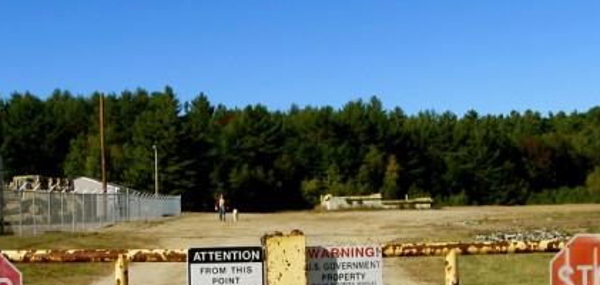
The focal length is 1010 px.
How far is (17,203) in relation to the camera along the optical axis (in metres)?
37.4

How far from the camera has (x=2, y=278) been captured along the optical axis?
7680mm

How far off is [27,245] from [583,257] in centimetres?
1955

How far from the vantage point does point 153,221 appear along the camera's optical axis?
64360 mm

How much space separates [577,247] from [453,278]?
1.04 meters

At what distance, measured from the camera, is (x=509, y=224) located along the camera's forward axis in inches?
1839

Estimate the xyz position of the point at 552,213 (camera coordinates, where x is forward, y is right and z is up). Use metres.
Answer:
(66.79, 16.06, -4.60)

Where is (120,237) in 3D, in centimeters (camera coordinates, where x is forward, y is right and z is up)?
(3717, -671, -354)

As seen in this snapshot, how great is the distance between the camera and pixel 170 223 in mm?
63362

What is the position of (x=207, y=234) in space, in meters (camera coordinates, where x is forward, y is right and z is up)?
(42.24, -3.91, -3.88)

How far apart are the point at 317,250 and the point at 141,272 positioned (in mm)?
11351

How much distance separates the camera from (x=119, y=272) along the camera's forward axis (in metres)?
7.98

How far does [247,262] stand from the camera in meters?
7.97

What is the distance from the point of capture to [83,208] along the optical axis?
43663 millimetres

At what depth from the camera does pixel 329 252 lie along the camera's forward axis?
8217mm
